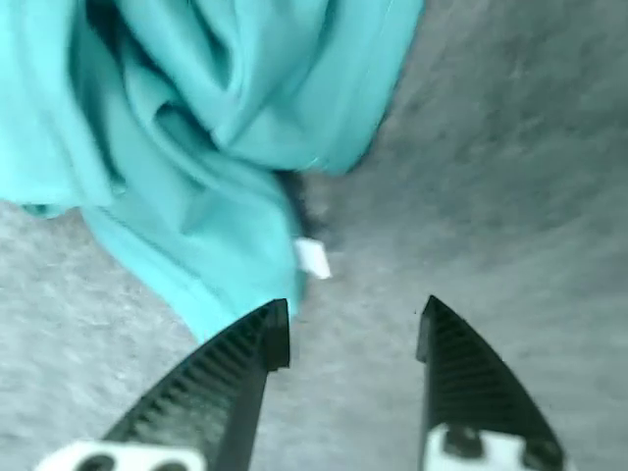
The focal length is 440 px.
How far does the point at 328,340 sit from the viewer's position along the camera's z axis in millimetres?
179

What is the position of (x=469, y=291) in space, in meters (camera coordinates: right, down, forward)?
(0.058, 0.020, 0.163)

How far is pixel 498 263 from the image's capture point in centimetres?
15.9

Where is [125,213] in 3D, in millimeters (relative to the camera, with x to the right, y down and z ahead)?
(-74, -9, 175)

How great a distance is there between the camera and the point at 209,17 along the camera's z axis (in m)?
0.12

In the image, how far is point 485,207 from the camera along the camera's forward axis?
6.15 inches

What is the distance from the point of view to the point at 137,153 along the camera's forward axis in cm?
13.8

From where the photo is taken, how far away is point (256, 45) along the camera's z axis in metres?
0.12

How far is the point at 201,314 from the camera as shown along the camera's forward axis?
17.7 cm

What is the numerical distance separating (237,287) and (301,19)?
0.324ft

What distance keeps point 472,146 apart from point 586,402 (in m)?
0.10

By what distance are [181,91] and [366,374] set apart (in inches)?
4.91

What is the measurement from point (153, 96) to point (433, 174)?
9.5cm

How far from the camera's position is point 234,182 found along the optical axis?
147 mm

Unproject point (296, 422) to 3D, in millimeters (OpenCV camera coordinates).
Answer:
(-7, 80, 190)

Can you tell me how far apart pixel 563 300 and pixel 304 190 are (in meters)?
0.10

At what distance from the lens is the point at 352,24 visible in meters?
0.14

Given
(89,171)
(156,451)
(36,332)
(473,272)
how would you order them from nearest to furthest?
1. (156,451)
2. (89,171)
3. (473,272)
4. (36,332)

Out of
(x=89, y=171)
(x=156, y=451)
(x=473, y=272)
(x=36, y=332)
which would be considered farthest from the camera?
(x=36, y=332)

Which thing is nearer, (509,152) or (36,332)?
(509,152)

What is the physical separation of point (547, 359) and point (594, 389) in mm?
20

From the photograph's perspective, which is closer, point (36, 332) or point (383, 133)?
point (383, 133)

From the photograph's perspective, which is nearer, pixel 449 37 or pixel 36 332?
pixel 449 37
